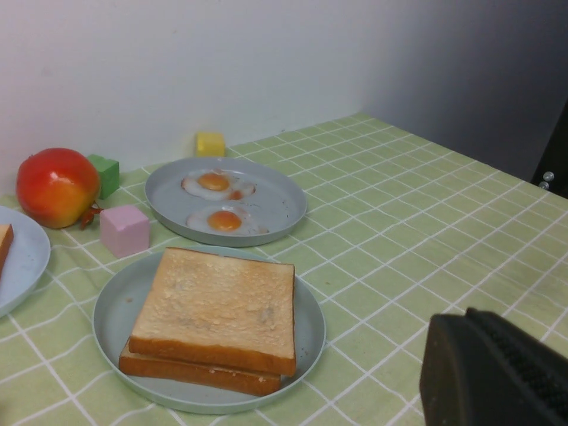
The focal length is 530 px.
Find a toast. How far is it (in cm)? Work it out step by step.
Position in the image: (217, 314)
Edge pixels: (146, 299), (293, 321)
Span in pixels = sqrt((293 - 146)^2 + (321 - 299)^2) = 149 px
Actual span: about 11.1 cm
Depth = focal length * actual span / span in pixels = 530 * 11.1 / 149 = 39.5 cm
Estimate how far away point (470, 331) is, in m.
0.102
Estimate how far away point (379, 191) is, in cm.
72.3
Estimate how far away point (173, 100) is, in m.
0.667
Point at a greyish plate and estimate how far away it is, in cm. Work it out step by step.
Position in the image: (277, 203)
Edge pixels: (145, 194), (306, 209)
Span in pixels = sqrt((306 - 145)^2 + (209 - 194)^2) = 162 px
Actual span: about 18.5 cm
Depth = focal length * actual span / span in pixels = 530 * 18.5 / 162 = 60.5 cm
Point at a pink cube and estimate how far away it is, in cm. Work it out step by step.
Position in the image: (125, 222)
Edge pixels: (123, 205), (126, 255)
Span in pixels = sqrt((126 - 123)^2 + (255 - 205)^2) = 50 px
Actual span: about 4.9 cm
Depth = focal length * actual span / span in pixels = 530 * 4.9 / 50 = 51.9 cm
